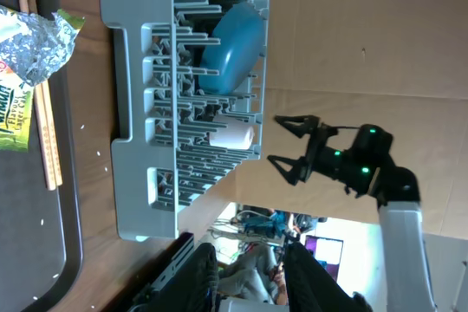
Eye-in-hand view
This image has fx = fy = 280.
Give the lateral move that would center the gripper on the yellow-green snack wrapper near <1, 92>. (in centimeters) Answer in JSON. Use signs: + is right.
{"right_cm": -22.3}

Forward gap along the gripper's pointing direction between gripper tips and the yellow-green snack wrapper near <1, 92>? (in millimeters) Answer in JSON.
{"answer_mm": 177}

